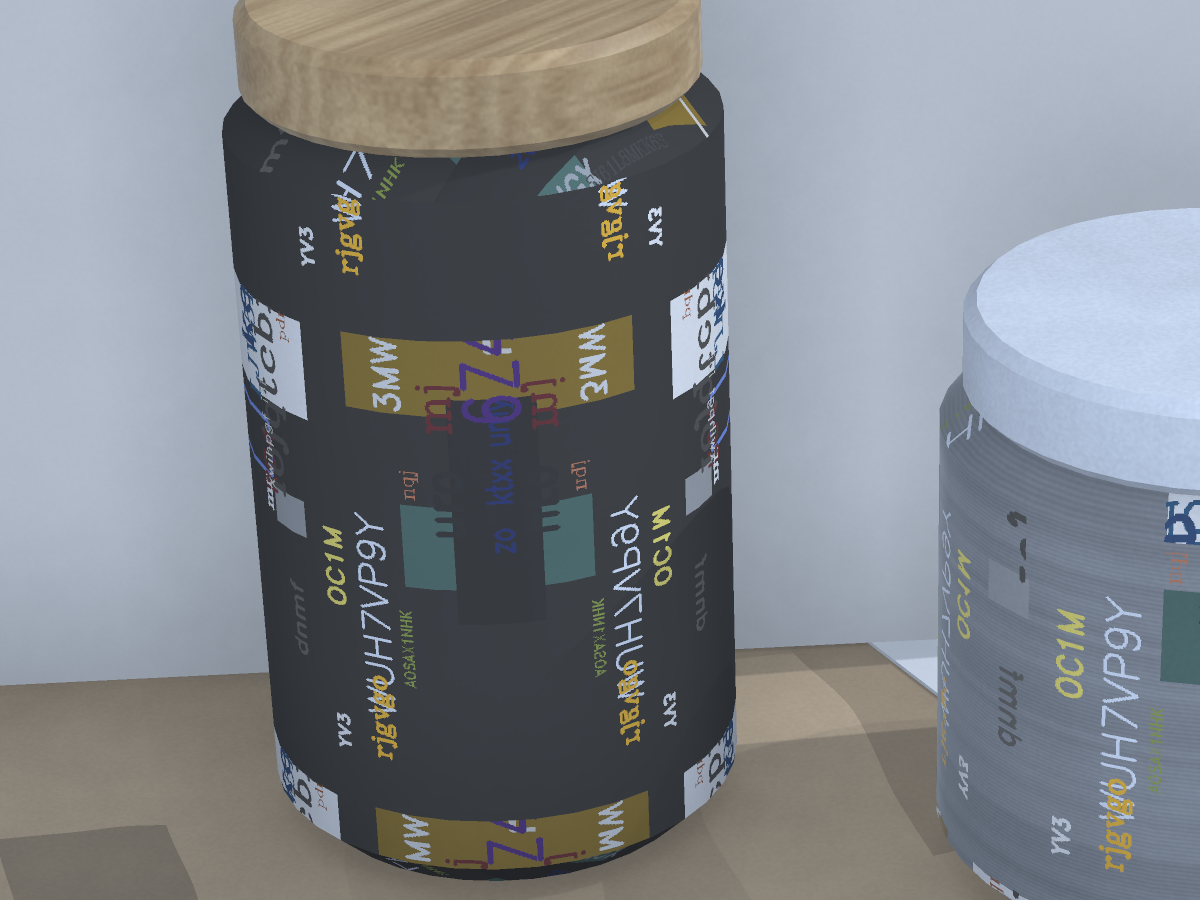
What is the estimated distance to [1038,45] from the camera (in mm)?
565

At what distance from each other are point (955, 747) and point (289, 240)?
131mm

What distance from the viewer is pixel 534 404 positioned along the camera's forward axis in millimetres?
504

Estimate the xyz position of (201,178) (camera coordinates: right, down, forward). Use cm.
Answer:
(-6.7, -4.6, 56.9)

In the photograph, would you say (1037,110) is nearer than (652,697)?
No

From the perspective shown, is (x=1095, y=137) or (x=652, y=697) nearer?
(x=652, y=697)

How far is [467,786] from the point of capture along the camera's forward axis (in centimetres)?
53.1

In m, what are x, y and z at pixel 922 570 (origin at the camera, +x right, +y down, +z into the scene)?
(0.058, 0.022, 0.606)

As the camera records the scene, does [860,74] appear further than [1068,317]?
Yes

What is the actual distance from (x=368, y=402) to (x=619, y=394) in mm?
38

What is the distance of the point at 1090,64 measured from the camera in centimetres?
56.7

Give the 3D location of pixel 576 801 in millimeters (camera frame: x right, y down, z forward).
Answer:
(-4, 56, 534)

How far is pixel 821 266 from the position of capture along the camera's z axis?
580 mm

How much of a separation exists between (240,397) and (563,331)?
10.4 centimetres

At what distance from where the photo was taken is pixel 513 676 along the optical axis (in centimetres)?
52.2

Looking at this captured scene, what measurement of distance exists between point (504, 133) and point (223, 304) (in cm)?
10.6

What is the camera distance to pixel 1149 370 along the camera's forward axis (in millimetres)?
486

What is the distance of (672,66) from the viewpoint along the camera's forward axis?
502mm

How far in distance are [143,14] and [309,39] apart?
0.07 meters

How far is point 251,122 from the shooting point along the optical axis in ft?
1.68

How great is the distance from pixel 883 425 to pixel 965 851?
9.2 cm
